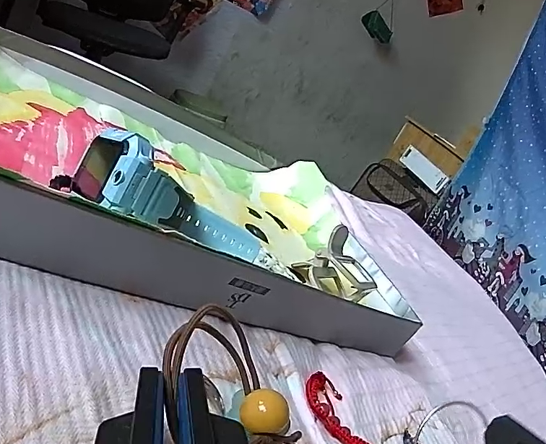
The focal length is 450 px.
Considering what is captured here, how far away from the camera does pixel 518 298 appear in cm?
117.6

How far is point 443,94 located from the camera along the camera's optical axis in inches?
111.98

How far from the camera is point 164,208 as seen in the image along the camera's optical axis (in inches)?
7.85

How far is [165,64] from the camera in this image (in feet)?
6.791

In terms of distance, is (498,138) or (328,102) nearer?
(498,138)

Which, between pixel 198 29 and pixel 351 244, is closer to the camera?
pixel 351 244

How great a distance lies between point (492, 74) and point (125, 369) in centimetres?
349.6

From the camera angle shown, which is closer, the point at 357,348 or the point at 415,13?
the point at 357,348

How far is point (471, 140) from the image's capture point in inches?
65.25

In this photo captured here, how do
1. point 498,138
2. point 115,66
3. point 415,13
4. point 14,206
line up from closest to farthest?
point 14,206, point 498,138, point 115,66, point 415,13

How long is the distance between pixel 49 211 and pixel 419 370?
0.321m

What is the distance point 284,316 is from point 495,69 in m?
3.413

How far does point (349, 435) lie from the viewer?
0.204 m

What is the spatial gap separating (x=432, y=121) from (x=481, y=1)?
0.975 metres

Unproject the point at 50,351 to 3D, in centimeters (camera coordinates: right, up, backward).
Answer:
(-6.8, -4.0, -12.1)

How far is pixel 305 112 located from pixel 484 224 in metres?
1.424

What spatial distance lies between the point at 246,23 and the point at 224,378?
2.236 m

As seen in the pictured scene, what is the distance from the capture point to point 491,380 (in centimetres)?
41.7

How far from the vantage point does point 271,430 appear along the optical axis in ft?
0.461

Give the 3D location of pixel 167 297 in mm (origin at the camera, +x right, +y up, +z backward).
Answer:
(-46, -33, -190)

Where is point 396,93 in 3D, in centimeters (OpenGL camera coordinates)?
(81.7, 81.7, -269.8)

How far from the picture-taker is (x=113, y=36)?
1387 mm

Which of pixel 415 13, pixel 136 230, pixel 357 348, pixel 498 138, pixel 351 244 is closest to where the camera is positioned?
pixel 136 230
